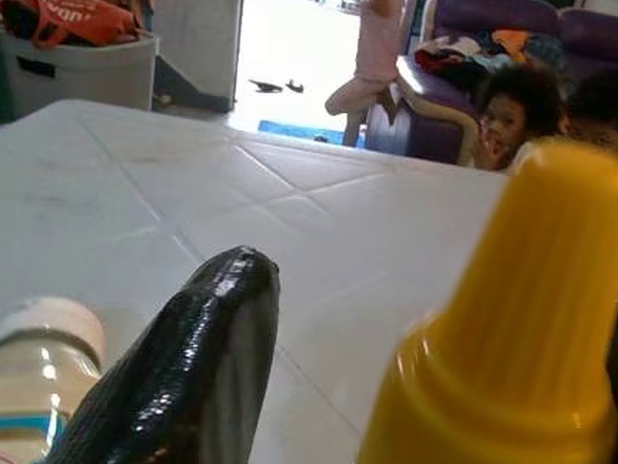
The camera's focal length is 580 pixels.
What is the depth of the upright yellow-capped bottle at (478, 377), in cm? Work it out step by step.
Real size ≈ 2.7 cm
Opposite edges: (396, 346), (617, 430)
Size in the image = √((617 − 396)² + (430 − 346)²) = 236 px
Distance = focal length × real size ÷ size in the image = 580 × 2.7 ÷ 236 = 6.6 cm
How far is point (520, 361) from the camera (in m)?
0.063
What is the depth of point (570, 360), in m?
0.063
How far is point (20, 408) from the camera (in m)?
0.167
